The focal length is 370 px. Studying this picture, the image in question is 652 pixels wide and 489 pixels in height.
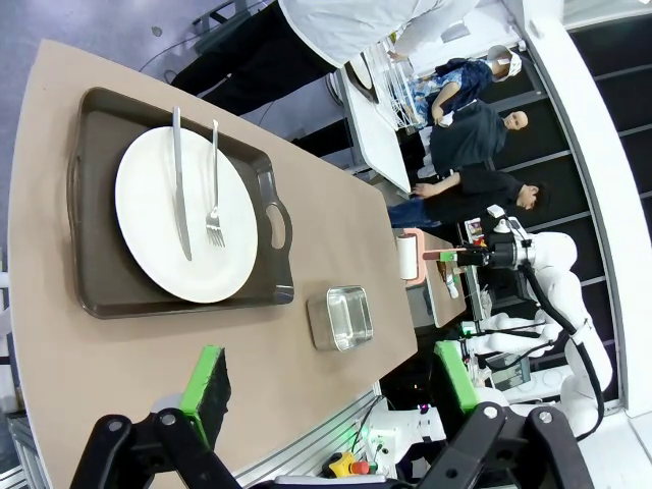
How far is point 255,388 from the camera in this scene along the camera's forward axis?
20.91 inches

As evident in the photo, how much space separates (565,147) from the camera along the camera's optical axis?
352.7 centimetres

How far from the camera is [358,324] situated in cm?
82.4

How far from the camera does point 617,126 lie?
3.075 m

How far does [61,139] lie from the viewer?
13.63 inches

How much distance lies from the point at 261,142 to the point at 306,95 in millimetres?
2580

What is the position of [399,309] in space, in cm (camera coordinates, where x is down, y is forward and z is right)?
(19.0, 117.1, 24.3)

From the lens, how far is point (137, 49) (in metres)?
1.477

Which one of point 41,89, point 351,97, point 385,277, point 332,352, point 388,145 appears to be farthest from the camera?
point 388,145

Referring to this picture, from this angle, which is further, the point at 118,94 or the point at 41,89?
the point at 118,94

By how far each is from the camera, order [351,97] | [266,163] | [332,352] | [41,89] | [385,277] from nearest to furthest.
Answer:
1. [41,89]
2. [266,163]
3. [332,352]
4. [385,277]
5. [351,97]

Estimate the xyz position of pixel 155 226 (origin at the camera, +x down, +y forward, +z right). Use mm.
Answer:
(-30, 434, -213)

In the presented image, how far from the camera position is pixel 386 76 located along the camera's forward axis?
196.1cm

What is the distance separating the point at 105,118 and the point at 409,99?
2.149 m

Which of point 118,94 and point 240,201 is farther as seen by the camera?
point 240,201

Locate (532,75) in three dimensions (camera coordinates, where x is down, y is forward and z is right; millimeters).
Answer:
(-2107, 3636, 2510)

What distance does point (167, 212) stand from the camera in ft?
1.498

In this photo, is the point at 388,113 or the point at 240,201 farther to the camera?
the point at 388,113

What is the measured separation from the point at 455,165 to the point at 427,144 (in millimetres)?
331

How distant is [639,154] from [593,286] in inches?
64.45

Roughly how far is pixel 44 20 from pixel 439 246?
278.8cm

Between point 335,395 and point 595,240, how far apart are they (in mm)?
4117

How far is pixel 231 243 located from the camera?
21.60 inches
